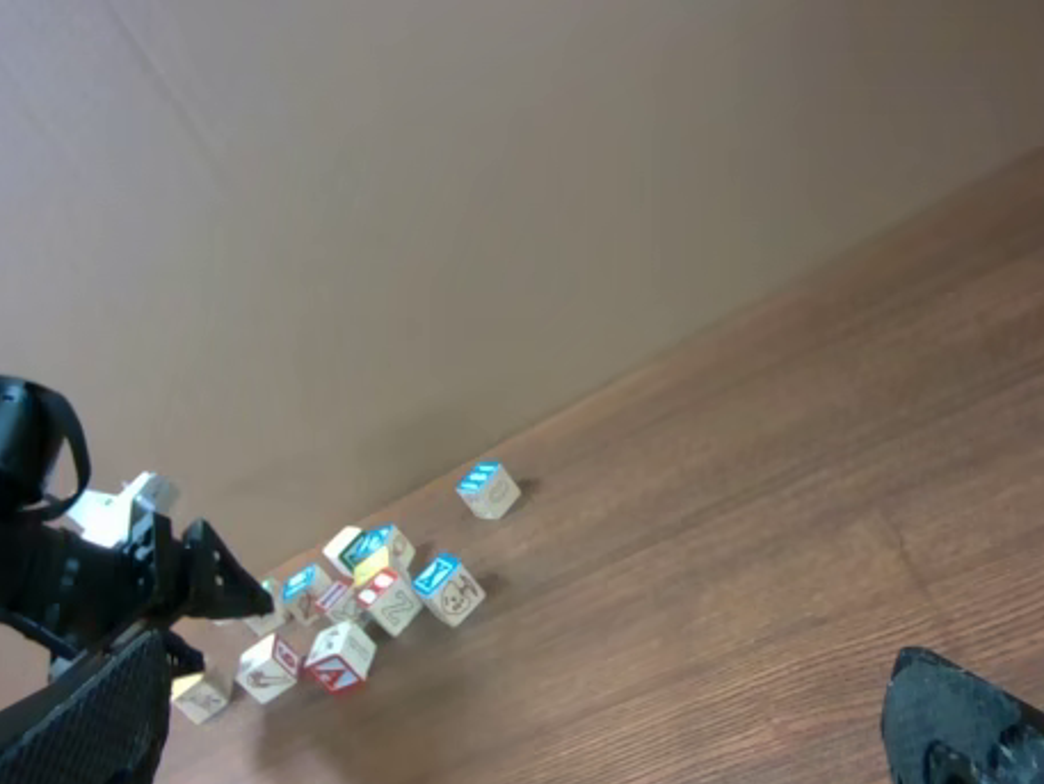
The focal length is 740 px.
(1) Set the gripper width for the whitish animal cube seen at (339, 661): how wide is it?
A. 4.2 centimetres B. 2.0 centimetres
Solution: A
